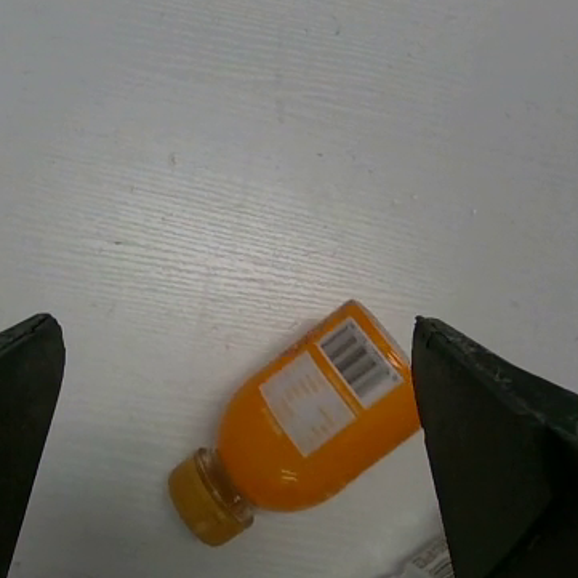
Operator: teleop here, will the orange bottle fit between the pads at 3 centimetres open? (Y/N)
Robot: N
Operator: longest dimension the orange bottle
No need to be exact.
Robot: 12 centimetres
